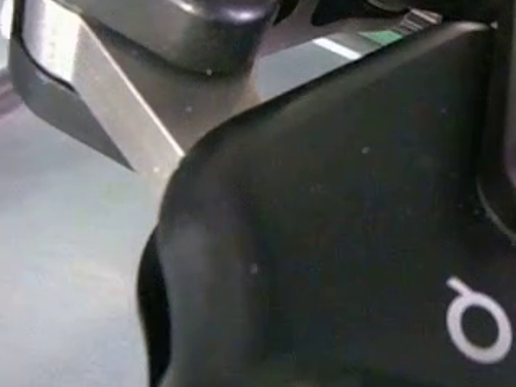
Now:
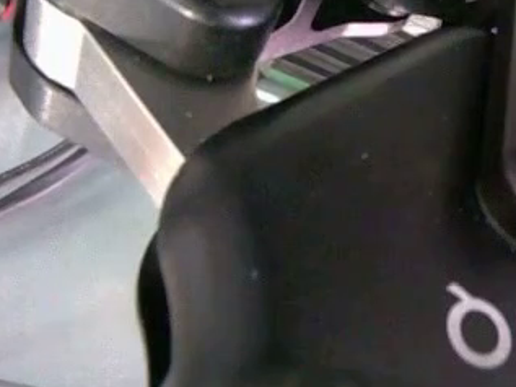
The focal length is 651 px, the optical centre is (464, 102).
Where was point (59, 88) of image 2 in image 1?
on the gripper
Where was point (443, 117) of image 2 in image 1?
on the gripper
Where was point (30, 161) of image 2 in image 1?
out of view
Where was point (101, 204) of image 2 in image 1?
[80, 153]
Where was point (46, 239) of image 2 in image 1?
out of view
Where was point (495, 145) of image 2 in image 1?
on the gripper
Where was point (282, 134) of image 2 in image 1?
on the gripper
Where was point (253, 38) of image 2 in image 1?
on the gripper
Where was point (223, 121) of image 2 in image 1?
on the gripper
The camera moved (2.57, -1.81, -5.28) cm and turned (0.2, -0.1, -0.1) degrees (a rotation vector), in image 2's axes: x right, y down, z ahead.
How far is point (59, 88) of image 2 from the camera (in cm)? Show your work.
Match in image 1: it moves with the camera, so can't triangulate
Estimated depth ≈ 8.2 cm
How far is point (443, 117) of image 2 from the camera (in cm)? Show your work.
Match in image 1: it moves with the camera, so can't triangulate
Estimated depth ≈ 7.0 cm
